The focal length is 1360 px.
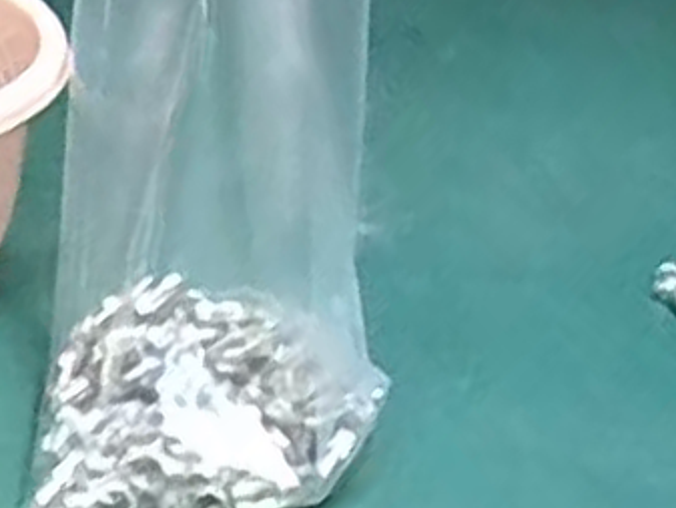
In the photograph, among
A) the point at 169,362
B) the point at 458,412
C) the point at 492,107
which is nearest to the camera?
the point at 169,362

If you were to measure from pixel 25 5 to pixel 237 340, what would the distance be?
0.462ft

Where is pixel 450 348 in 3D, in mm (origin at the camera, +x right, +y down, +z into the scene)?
(37, 31, 457)

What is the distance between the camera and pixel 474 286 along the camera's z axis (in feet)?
1.600

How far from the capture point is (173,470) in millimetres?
351

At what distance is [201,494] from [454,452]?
9.7cm

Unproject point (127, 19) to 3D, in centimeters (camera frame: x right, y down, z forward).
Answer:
(-6.2, -7.0, 39.9)

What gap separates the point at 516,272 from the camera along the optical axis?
1.639 ft

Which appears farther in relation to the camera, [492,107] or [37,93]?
[492,107]

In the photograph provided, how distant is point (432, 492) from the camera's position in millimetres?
396

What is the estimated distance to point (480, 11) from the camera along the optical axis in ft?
2.478

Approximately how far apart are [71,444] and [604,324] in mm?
209

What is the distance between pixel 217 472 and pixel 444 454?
8.8 cm

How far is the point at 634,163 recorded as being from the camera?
60.3 centimetres

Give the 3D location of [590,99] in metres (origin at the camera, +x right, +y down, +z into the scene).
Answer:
(0.120, -0.074, 0.661)

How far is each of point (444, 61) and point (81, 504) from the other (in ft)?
1.258

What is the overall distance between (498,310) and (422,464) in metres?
0.091

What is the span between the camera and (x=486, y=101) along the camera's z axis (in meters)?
0.655

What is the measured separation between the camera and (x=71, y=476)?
0.351m

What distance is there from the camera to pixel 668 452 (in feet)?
1.406

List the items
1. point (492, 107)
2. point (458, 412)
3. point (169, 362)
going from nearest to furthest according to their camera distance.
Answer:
point (169, 362) < point (458, 412) < point (492, 107)
